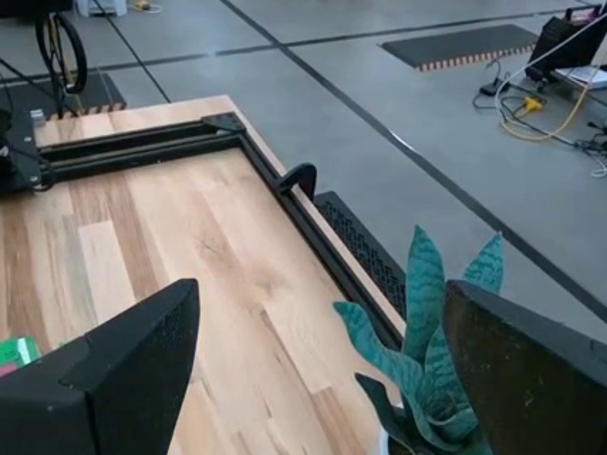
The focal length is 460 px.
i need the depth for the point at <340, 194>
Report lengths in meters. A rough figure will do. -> 2.03 meters
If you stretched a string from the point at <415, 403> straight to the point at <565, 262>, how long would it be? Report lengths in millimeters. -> 1859 millimeters
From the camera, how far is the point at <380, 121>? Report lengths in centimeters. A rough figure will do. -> 254 centimeters
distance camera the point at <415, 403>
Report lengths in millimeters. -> 287 millimeters
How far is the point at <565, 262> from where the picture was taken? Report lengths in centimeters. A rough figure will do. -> 187 centimeters
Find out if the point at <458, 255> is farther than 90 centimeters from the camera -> yes
